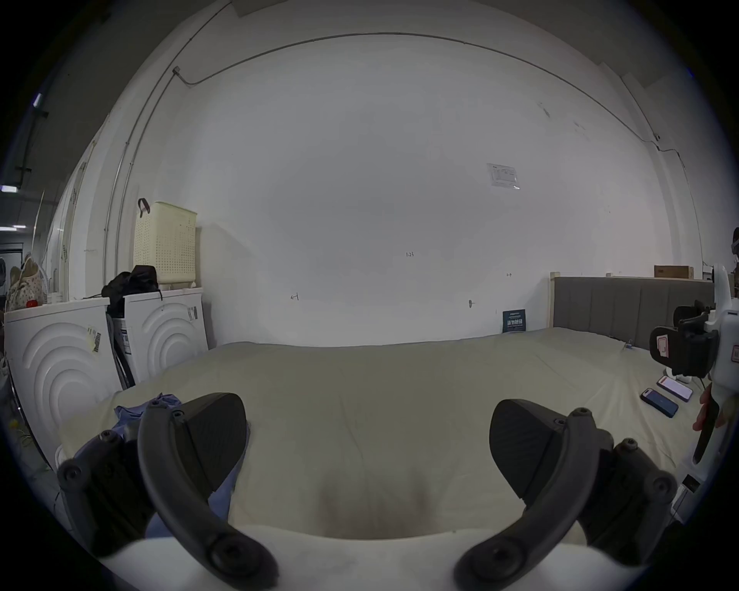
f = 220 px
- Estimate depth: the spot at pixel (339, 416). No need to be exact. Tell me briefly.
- The estimated depth of the spot at pixel (339, 416) from the camera is 19 in.
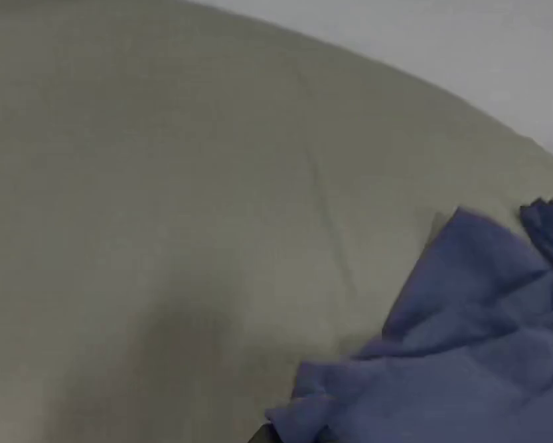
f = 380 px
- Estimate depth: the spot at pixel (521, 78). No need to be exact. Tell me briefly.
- The estimated depth of the spot at pixel (521, 78) from the camera is 31 in.
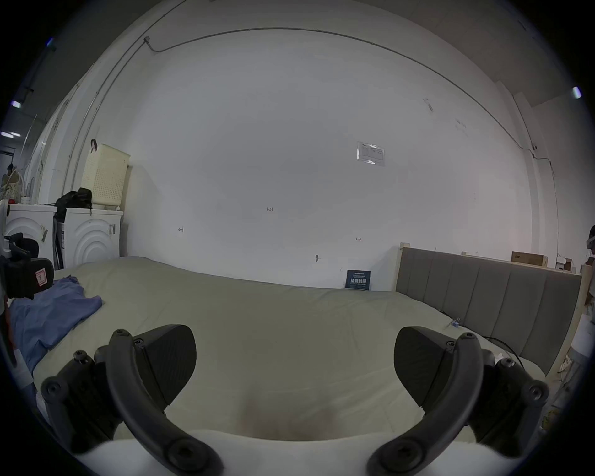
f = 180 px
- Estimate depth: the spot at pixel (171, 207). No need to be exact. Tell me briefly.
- The estimated depth of the spot at pixel (171, 207) from the camera is 43 in.
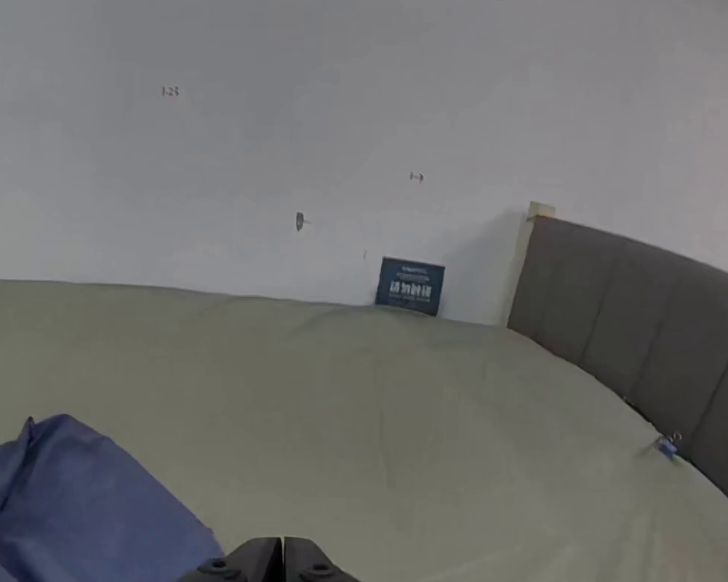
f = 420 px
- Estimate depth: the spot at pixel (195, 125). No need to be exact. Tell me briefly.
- The estimated depth of the spot at pixel (195, 125) from the camera is 34 in.
